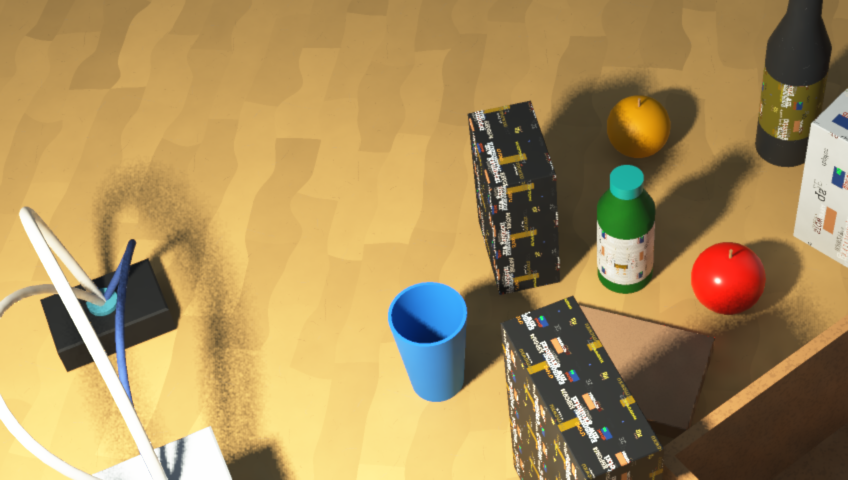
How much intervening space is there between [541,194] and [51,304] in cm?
48.5

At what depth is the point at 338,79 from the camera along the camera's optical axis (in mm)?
1616

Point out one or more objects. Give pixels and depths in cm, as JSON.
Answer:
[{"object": "cup", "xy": [426, 324], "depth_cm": 133.2}]

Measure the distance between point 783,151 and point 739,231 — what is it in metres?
0.098

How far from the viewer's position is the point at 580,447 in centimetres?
104.6

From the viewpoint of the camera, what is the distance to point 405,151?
153.9 centimetres

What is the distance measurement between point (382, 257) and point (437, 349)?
0.702ft

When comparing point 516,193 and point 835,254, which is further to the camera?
point 835,254

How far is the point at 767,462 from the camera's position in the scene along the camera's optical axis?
122.4 cm

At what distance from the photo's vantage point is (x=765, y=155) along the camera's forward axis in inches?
58.24

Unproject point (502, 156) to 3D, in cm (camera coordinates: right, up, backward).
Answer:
(7.0, 7.5, -131.0)

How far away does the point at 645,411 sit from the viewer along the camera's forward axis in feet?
4.234

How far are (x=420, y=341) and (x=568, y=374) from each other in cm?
28.1

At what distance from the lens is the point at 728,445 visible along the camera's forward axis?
114.5cm

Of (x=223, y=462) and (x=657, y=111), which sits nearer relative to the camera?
(x=223, y=462)

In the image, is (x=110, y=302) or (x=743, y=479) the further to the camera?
(x=110, y=302)

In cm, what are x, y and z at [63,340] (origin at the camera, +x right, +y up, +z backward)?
(-33.9, -9.5, -138.1)

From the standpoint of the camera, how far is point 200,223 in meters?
1.504
